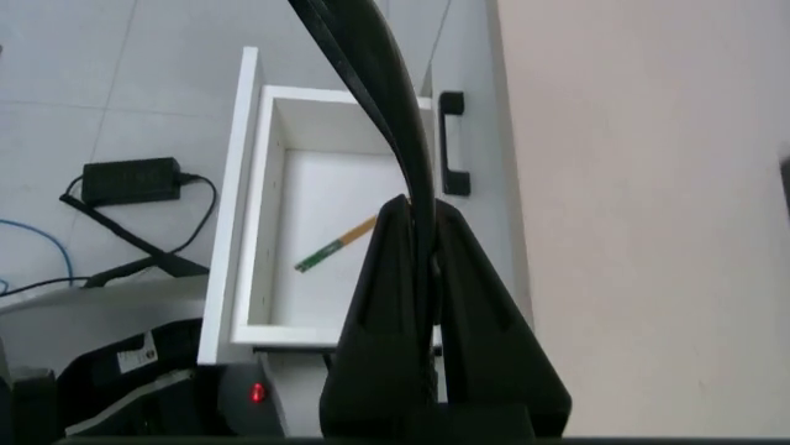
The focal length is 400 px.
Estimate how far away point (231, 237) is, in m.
0.43
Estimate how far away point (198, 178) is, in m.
0.99
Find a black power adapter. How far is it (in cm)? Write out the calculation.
Location: (127, 181)
Edges: (82, 186), (179, 178)
Size in pixels = sqrt((179 - 82)^2 + (186 - 178)^2) = 97 px
Real size ≈ 22.5 cm
Depth = focal length * real size / size in pixels = 400 * 22.5 / 97 = 92.8 cm
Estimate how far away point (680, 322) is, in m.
0.19
